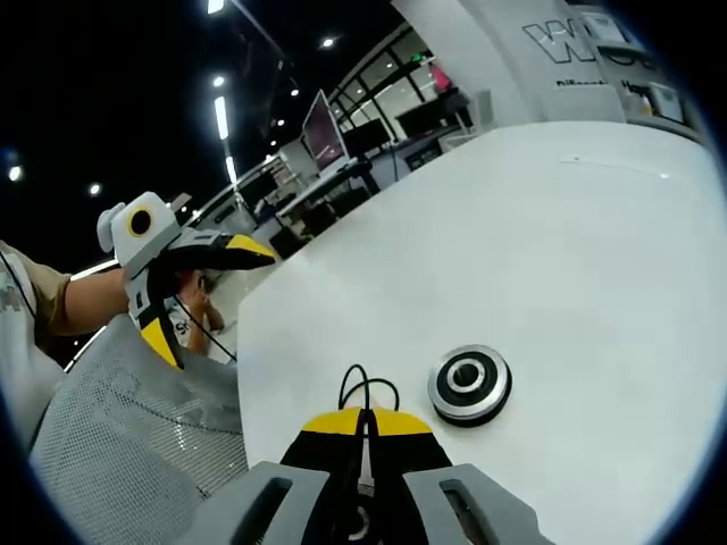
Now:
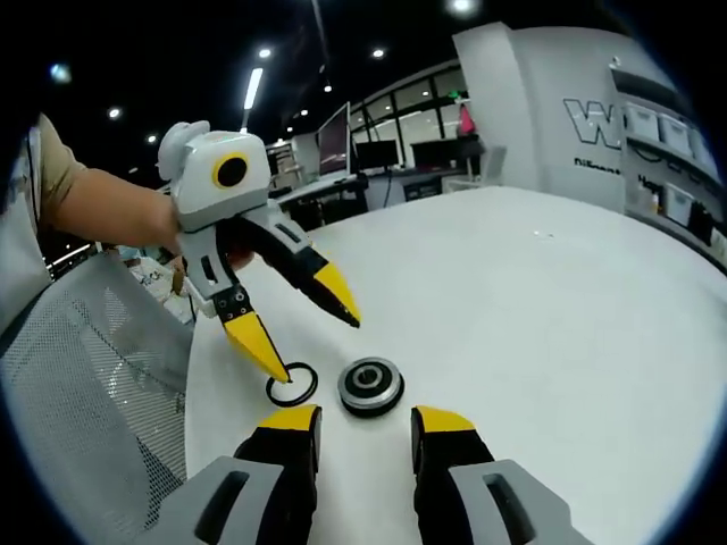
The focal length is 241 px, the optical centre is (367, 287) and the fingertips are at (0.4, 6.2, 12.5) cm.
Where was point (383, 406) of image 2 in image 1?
[491, 410]
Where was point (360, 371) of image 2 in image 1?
[454, 369]
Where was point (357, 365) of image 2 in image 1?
[447, 360]
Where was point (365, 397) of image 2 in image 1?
[469, 405]
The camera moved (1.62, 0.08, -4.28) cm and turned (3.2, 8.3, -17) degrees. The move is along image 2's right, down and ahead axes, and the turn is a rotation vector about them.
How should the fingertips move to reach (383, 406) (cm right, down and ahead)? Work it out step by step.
In image 1: (491, 410)
Lens distortion: too large to triangulate
Estimated depth: about 13.5 cm
Right of the camera: about 1.0 cm
Down from the camera: about 7.3 cm
Offset = (right, down, depth) - fingertips = (1.0, 7.3, 13.5) - (0.4, 6.2, 12.5) = (0.6, 1.1, 1.0) cm
Between the fingers? maybe
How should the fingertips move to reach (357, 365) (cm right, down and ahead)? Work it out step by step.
In image 1: (447, 360)
Lens distortion: too large to triangulate
Estimated depth: about 16.2 cm
Right of the camera: about -0.7 cm
Down from the camera: about 5.4 cm
Offset = (right, down, depth) - fingertips = (-0.7, 5.4, 16.2) - (0.4, 6.2, 12.5) = (-1.1, -0.8, 3.7) cm
Between the fingers? no
